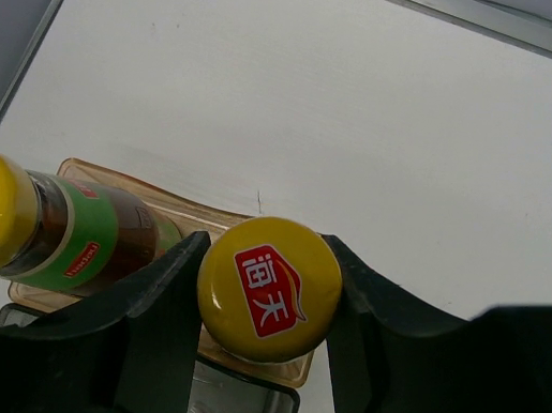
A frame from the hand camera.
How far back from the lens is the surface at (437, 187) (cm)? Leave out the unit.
30.7
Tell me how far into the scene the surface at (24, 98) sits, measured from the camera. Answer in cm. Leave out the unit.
30.6
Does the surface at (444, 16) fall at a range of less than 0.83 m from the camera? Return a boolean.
True
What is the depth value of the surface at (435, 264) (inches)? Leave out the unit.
11.7
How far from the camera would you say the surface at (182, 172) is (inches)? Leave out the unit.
11.8
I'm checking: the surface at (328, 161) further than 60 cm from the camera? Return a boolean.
False
